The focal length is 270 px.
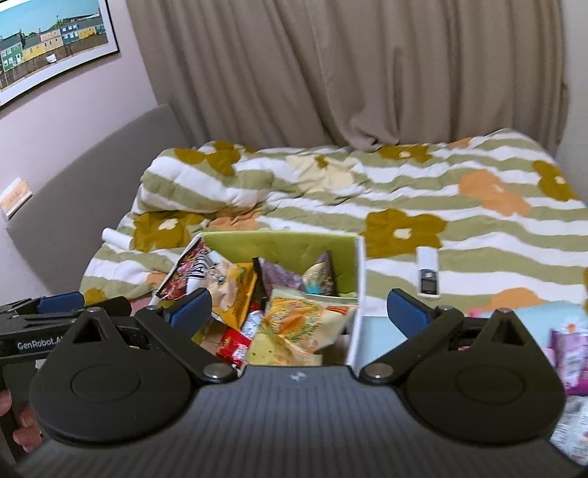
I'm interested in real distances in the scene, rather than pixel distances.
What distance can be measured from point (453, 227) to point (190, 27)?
145.1 cm

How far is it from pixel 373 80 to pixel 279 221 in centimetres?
74.3

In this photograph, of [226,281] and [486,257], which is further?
[486,257]

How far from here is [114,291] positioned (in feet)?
2.139

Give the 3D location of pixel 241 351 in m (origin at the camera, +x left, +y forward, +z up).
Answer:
(0.068, 0.301, -0.148)

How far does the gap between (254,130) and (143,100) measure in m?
0.673

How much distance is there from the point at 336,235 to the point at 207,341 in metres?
0.259

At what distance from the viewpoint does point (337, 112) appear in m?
1.100

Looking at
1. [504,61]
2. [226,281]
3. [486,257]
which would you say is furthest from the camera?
[504,61]

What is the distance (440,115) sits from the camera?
1.075m

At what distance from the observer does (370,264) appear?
679 mm

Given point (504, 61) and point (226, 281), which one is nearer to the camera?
point (226, 281)

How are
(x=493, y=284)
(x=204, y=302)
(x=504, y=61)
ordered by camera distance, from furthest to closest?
1. (x=504, y=61)
2. (x=493, y=284)
3. (x=204, y=302)

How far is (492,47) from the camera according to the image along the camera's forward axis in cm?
77.3

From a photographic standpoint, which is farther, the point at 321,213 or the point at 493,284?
the point at 321,213

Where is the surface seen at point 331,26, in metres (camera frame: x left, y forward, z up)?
(-0.135, 0.879, 0.811)

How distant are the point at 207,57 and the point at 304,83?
0.526m

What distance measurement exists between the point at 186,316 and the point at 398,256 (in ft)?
2.156

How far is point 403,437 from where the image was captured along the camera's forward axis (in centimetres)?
3.6

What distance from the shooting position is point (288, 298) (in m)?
0.283

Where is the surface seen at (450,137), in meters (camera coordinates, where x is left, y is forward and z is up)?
(-0.751, 1.150, 0.449)

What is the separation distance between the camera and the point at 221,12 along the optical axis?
38.46 inches

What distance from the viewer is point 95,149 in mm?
883
